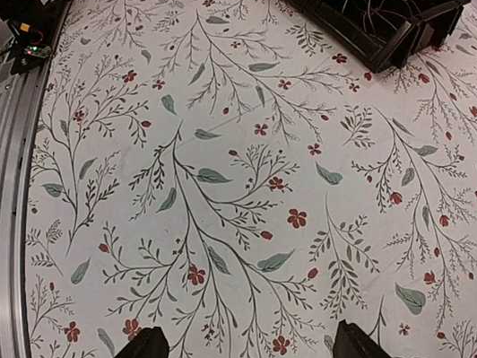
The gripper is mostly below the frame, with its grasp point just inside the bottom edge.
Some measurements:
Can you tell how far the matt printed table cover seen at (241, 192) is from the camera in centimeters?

26.6 centimetres

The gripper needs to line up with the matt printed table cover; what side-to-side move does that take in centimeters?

left: 0.3 centimetres

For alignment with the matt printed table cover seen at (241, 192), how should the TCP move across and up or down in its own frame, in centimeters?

left: 0.3 centimetres, then down: 3.2 centimetres

